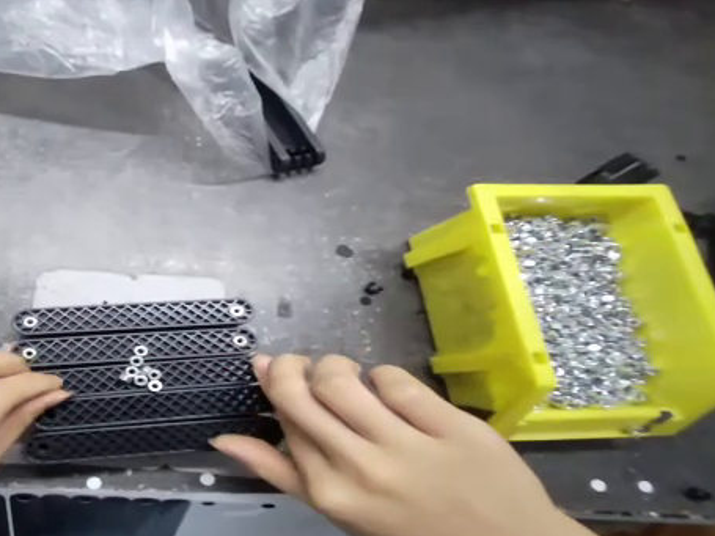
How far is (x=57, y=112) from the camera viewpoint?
310 mm

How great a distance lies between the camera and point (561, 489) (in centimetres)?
38.0

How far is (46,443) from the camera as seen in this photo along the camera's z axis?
206mm

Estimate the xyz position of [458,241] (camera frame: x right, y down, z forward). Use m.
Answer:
(0.052, -0.019, 0.353)

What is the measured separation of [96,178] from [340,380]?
230mm

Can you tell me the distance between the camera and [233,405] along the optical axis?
0.855 ft

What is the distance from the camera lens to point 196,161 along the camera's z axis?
1.143 ft

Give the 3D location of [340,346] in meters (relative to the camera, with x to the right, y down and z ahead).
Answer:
(-0.011, 0.065, 0.343)

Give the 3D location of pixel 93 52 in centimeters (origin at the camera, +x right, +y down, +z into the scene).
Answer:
(-14.9, -17.6, 28.0)

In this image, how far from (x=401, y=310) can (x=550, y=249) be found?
0.295ft

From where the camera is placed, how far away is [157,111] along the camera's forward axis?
351mm

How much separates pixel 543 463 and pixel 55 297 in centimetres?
32.9

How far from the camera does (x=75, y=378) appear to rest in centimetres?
22.4

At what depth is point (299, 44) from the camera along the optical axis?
0.39 metres

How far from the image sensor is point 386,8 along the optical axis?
48.6 cm
